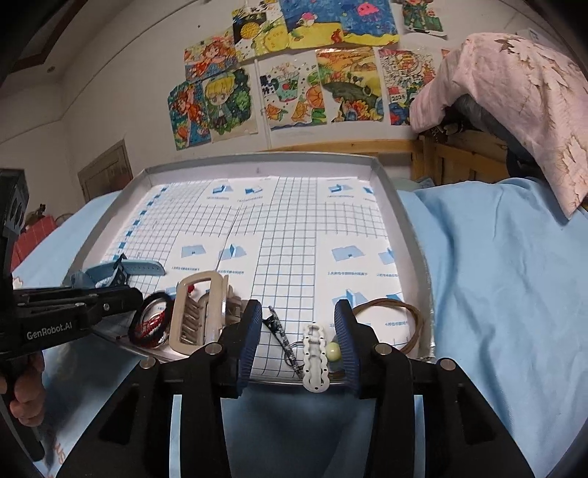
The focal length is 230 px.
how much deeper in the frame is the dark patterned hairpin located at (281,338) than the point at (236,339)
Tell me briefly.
Estimated 5.6 centimetres.
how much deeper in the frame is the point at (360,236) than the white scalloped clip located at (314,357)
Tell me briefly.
Estimated 9.1 centimetres.
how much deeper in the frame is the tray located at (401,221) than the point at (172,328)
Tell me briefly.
Estimated 6.4 centimetres.
